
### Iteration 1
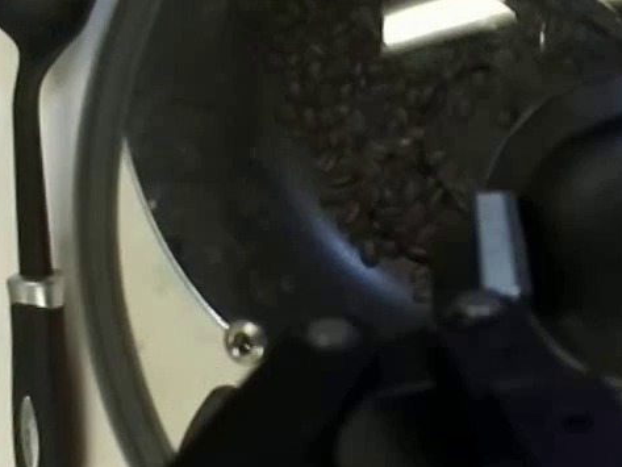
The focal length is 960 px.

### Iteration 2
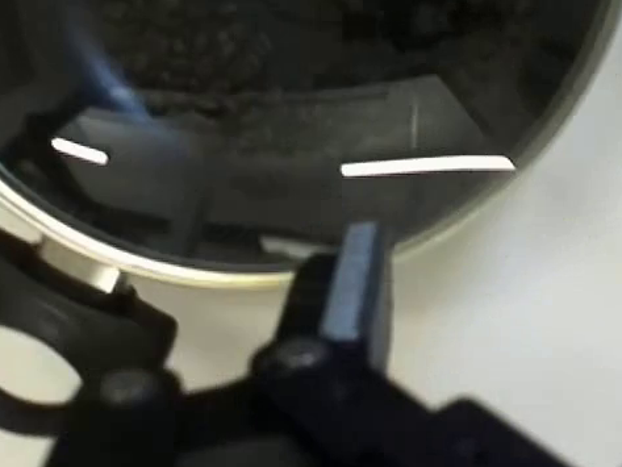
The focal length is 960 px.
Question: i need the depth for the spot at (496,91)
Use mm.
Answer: 386 mm.

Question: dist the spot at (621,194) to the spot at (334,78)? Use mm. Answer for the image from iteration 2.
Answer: 133 mm.

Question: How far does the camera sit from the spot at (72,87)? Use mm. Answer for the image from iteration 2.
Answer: 425 mm.

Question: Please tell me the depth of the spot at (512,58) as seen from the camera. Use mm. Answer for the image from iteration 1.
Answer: 210 mm.

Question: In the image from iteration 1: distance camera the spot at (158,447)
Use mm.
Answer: 246 mm.

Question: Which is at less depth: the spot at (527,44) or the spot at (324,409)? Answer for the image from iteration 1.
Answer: The spot at (324,409).

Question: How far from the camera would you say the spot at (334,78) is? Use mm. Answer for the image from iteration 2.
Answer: 418 mm.

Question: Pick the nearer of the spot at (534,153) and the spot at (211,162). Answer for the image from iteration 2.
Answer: The spot at (534,153).

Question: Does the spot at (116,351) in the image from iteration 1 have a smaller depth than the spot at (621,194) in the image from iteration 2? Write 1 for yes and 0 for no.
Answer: 1

